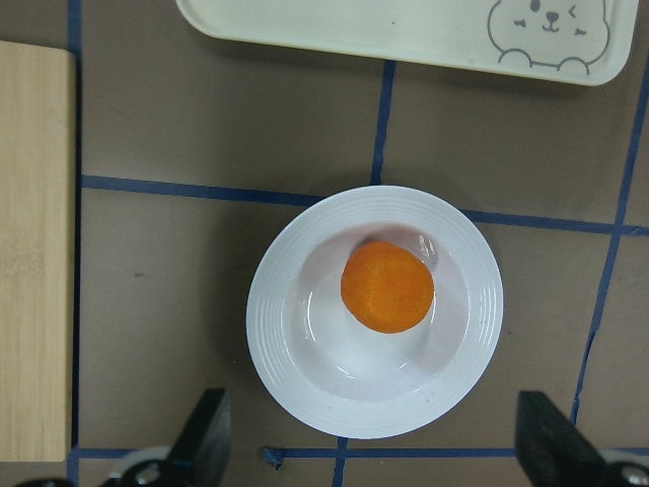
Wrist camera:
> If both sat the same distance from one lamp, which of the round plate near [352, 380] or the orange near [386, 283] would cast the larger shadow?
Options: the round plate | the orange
the round plate
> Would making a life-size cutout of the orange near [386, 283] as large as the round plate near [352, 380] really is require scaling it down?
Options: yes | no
no
